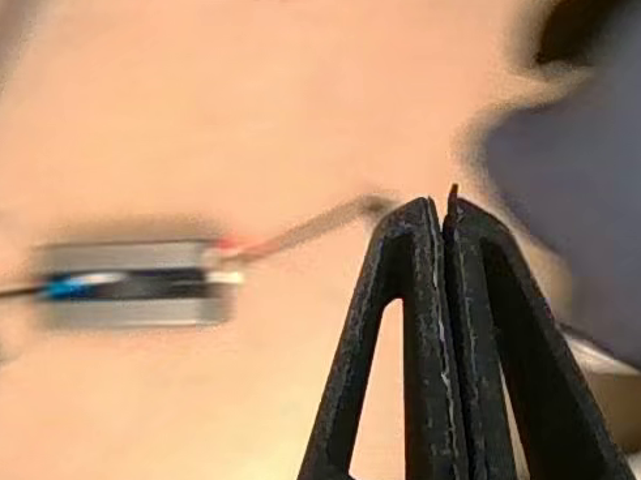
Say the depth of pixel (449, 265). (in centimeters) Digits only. 10.5
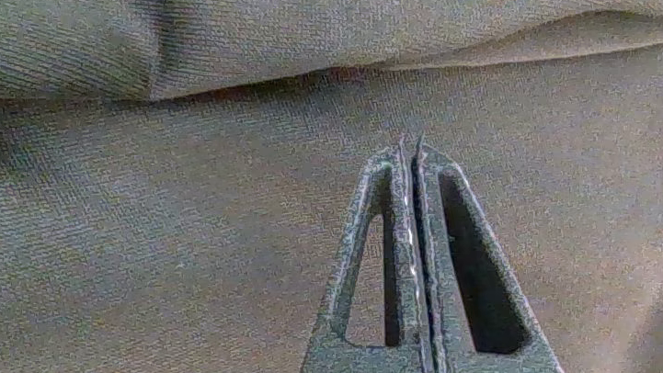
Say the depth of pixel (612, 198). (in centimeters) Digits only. 17.4
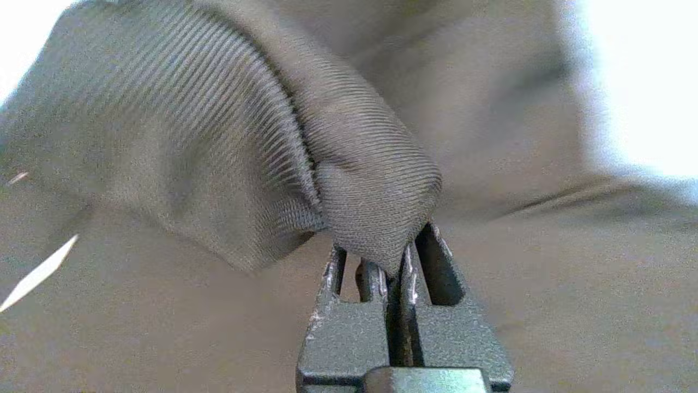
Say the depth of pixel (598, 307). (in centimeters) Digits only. 17.7
